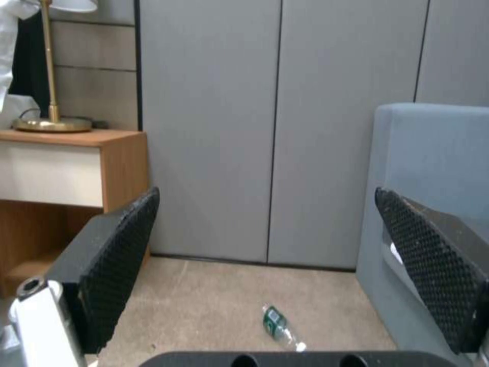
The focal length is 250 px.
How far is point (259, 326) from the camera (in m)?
0.772
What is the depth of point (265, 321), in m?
0.755
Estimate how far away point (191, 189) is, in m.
1.046
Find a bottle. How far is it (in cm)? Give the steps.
Pixel: (277, 326)
Opposite edges: (272, 337), (289, 324)
Span in pixels = sqrt((289 - 272)^2 + (337 - 324)^2) = 21 px
True span ≈ 6.1 cm
Depth = focal length * true span / span in pixels = 250 * 6.1 / 21 = 72.6 cm
